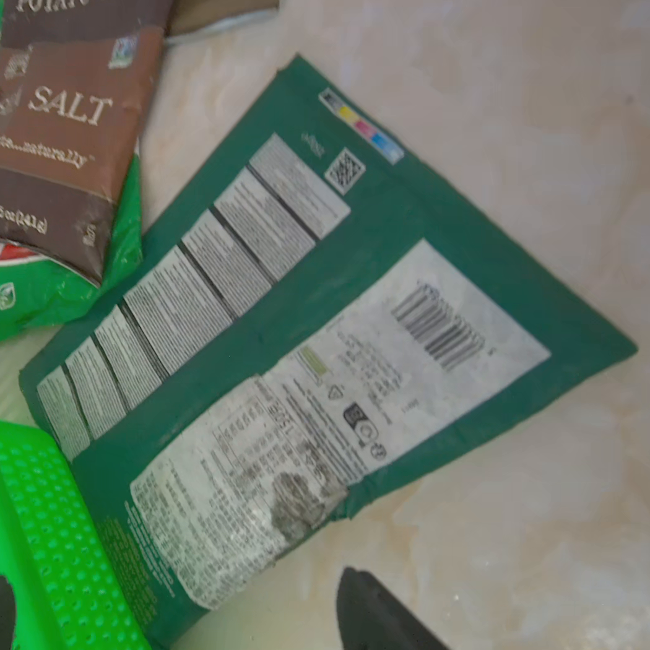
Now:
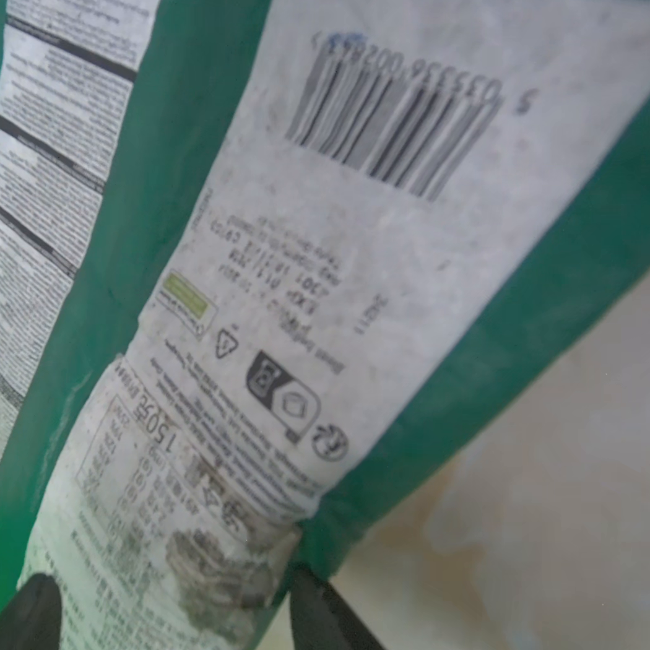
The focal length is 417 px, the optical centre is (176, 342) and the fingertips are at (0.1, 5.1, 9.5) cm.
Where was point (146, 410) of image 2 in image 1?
[277, 409]
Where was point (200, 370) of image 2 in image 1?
[315, 400]
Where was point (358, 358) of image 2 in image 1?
[399, 421]
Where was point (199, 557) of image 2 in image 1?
[293, 487]
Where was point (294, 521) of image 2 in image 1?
[347, 484]
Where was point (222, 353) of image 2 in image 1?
[332, 396]
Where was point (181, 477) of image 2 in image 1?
[293, 447]
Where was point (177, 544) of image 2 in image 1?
[282, 478]
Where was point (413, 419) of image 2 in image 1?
[410, 457]
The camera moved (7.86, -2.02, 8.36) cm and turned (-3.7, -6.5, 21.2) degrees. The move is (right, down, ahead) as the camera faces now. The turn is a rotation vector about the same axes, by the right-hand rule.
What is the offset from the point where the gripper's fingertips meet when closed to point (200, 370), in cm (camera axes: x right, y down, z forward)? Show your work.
Match in image 1: (315, 400)
Lens distortion: small
Corrected for the turn = (315, 400) rotated by (3.7, 6.5, -21.2) degrees = (376, 310)
Shift in x = 376 - 200 = 176 px
Pixels from centre = 376 - 176 = 200 px
Depth = (focal length * move right - pixels from centre * move ahead) / shift = (417 * 7.86 - 200 * 8.36) / 176 = (3277.62 - 1672) / 176 = 1605.62 / 176 = 9.1 cm
Right of the camera = (x - centre x) * depth / focal length = (200 - 176) * 9.1 / 417 = 0.5 cm
Down from the camera = (y - centre y) * depth / focal length = (370 - 342) * 9.1 / 417 = 0.6 cm
Offset = (right, down, depth) - fingertips = (0.5, 0.6, 9.1) - (0.1, 5.1, 9.5) = (0.4, -4.5, -0.4) cm
Would the fingertips close on that exact spot? no
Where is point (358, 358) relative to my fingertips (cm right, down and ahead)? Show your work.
Match in image 1: (399, 421)
Lens distortion: small
Corrected for the turn = (399, 421) rotated by (3.7, 6.5, -21.2) degrees = (472, 298)
Shift in x = 472 - 358 = 114 px
Pixels from centre = 472 - 176 = 296 px
Depth = (focal length * move right - pixels from centre * move ahead) / shift = (417 * 7.86 - 296 * 8.36) / 114 = (3277.62 - 2474.56) / 114 = 803.06 / 114 = 7.0 cm
Right of the camera = (x - centre x) * depth / focal length = (358 - 176) * 7.0 / 417 = 3.1 cm
Down from the camera = (y - centre y) * depth / focal length = (358 - 342) * 7.0 / 417 = 0.3 cm
Offset = (right, down, depth) - fingertips = (3.1, 0.3, 7.0) - (0.1, 5.1, 9.5) = (3.0, -4.8, -2.5) cm
Would the fingertips close on that exact spot? no
